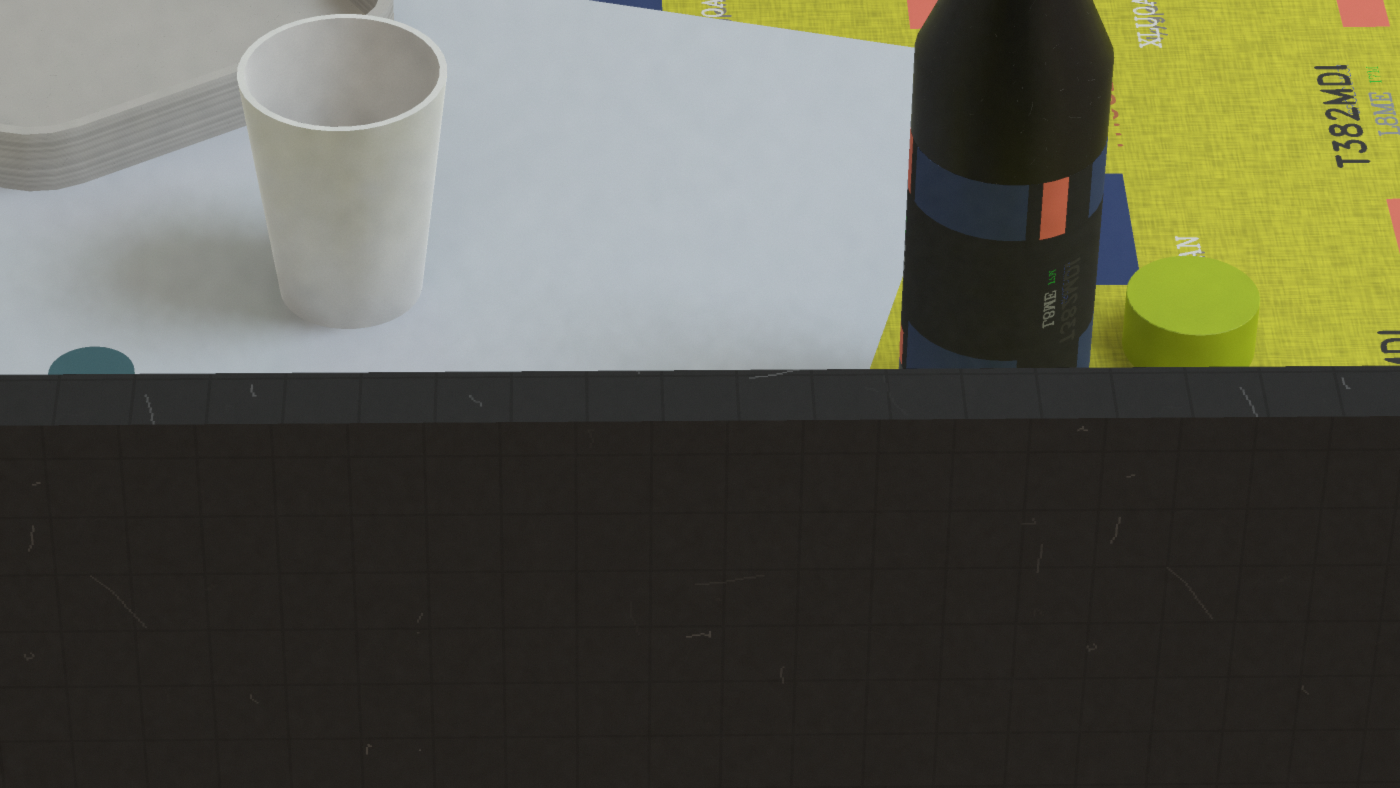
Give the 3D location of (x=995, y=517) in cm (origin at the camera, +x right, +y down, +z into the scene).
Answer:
(7.2, 3.0, 112.4)

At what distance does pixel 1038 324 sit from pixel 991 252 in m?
0.04

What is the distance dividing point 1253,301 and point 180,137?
1.563ft

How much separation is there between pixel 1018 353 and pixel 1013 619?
2.135 ft

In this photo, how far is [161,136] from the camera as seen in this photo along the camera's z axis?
2003mm

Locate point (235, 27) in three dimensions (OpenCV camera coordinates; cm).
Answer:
(-21.1, -16.6, 208.5)

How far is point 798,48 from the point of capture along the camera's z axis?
6.832 ft

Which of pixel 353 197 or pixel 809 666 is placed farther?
pixel 353 197

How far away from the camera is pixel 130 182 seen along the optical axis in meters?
1.99

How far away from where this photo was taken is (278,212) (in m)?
1.88

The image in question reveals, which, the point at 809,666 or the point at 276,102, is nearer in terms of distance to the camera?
the point at 809,666

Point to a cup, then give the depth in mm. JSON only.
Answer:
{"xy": [345, 161], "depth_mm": 1846}

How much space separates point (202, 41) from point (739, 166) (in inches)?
10.17

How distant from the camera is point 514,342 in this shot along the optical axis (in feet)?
6.25

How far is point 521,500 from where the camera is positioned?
1.12 m

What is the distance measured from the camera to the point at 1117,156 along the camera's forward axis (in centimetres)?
201.8

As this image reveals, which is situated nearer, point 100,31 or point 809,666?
point 809,666

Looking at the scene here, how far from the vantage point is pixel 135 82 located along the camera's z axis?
2.05 meters
